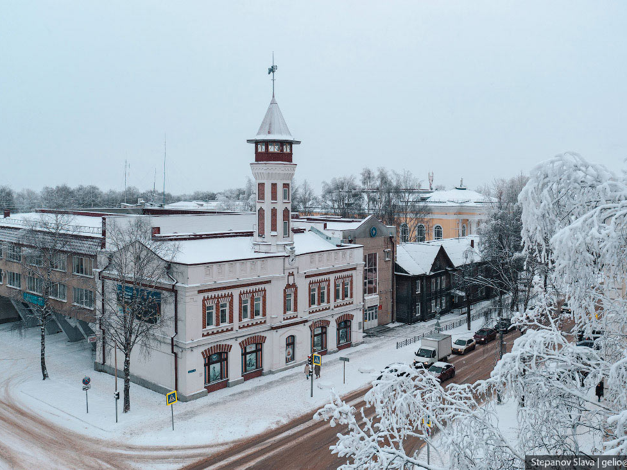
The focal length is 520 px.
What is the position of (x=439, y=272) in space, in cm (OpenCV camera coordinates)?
(1163, 350, 4772)

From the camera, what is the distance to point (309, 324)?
34.0 metres

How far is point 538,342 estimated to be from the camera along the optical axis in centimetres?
786

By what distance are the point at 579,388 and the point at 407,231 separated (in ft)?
223

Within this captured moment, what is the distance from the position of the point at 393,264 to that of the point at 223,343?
19.9 meters

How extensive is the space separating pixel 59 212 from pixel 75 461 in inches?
1017

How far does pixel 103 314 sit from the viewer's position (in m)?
30.1

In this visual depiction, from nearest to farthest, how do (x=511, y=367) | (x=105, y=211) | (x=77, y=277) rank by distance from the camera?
(x=511, y=367)
(x=77, y=277)
(x=105, y=211)

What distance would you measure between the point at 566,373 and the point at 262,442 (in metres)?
17.2

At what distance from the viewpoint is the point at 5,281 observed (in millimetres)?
42771

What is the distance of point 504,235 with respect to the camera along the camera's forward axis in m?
41.0

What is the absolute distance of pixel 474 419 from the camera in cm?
777

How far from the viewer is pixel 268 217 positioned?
109 ft

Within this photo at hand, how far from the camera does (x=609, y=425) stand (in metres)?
7.10

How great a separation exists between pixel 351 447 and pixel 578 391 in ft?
11.6

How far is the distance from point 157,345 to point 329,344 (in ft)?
39.9

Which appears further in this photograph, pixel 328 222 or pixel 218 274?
pixel 328 222

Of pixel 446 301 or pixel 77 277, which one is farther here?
pixel 446 301

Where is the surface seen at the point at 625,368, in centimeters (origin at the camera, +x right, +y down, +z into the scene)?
(431, 184, 710)

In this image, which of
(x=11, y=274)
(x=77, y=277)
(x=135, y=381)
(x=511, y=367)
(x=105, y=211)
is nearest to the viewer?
(x=511, y=367)

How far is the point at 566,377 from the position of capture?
25.9 feet

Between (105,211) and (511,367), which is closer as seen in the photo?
(511,367)

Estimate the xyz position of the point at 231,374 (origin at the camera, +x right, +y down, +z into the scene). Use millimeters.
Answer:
(-4682, 7978, 29567)
